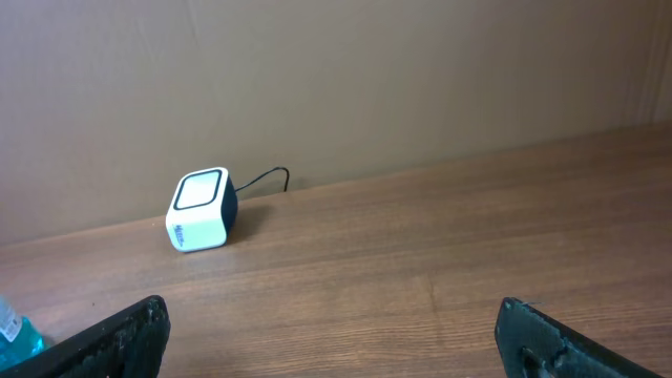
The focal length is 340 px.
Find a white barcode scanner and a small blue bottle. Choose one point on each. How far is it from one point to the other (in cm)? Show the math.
White barcode scanner: at (204, 206), depth ≈ 50.9 cm
Small blue bottle: at (22, 341), depth ≈ 37.0 cm
Difference across the image ≈ 20.4 cm
Depth difference = 50.9 - 37.0 = 13.9 cm
Distance = √(difference across the image² + depth difference²) = √(20.4² + 13.9²) = 24.7 cm
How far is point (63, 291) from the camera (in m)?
0.503
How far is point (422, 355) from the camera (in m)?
0.283
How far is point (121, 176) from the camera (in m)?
0.671
